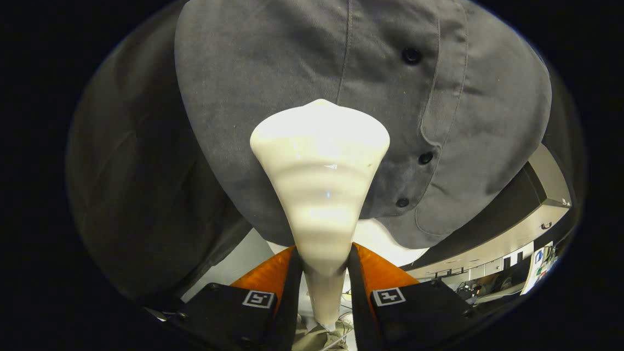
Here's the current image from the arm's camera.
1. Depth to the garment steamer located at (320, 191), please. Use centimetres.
12.1
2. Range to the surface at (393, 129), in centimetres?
13.1
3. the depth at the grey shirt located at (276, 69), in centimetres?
10.4
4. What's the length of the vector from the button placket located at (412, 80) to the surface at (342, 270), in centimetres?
17.6
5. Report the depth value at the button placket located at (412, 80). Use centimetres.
10.1
